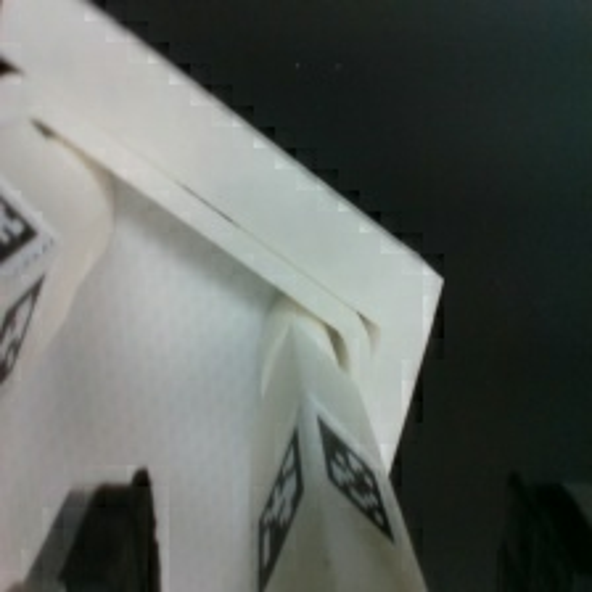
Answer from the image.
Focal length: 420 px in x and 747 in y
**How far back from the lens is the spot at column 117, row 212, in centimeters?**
17.9 cm

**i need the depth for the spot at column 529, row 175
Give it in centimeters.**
20.3 cm

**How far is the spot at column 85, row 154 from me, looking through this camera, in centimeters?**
15.5 cm

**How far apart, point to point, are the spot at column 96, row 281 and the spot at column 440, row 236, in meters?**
0.158 m

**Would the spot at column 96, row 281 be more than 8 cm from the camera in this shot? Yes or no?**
yes

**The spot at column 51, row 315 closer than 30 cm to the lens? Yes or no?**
yes

